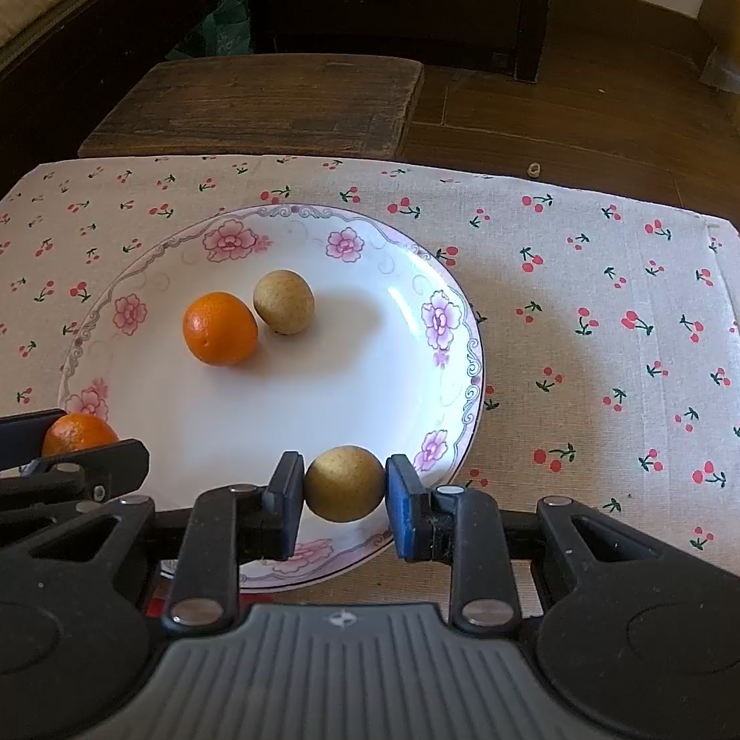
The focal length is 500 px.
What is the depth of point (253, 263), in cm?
25.3
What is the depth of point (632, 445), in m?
0.192
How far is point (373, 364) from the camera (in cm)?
22.1
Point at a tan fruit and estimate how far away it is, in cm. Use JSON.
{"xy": [344, 482], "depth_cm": 13.1}
